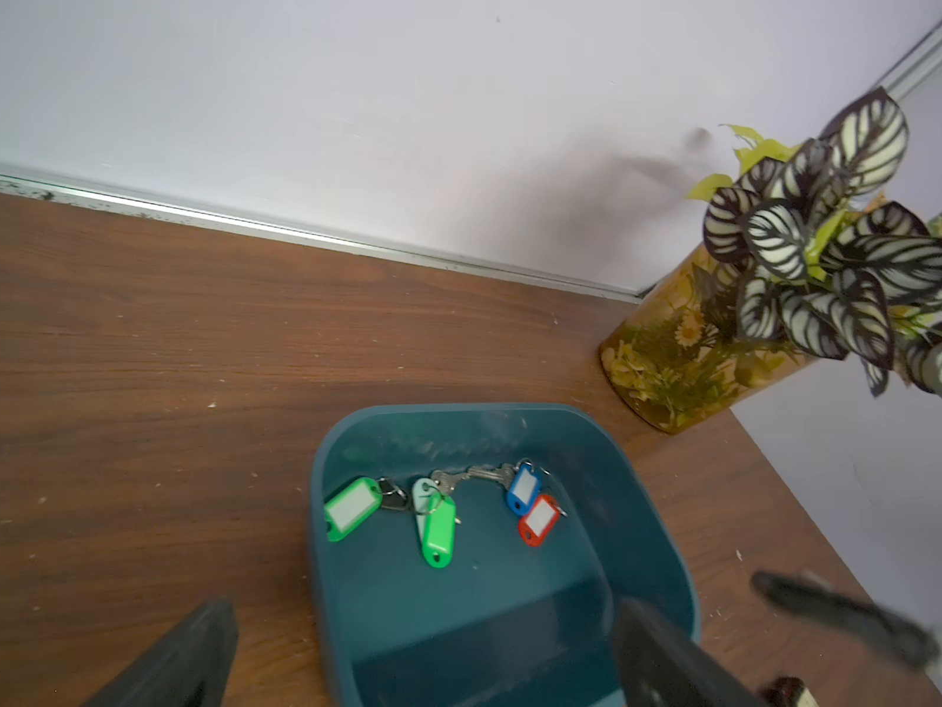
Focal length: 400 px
**whats the distance gripper tips -> the blue tag at pixel (527, 484)
Measure in inches. Tell me briefly.**
My estimate: 9.8 inches.

**Distance, please: fingertips to the red tag at pixel (539, 521). Measure in inches. Tell me briefly.**
It measures 9.6 inches.

**Find the left/right offset of the green key tag at pixel (440, 519) relative to the tips of the gripper. Measure in inches. Tell me briefly.**
Roughly 0.7 inches to the right.

**How far must I push the gripper forward so the fingertips line up with the green key tag at pixel (440, 519)? Measure in inches. Tell me briefly.**
Roughly 5.6 inches ahead of the tips.

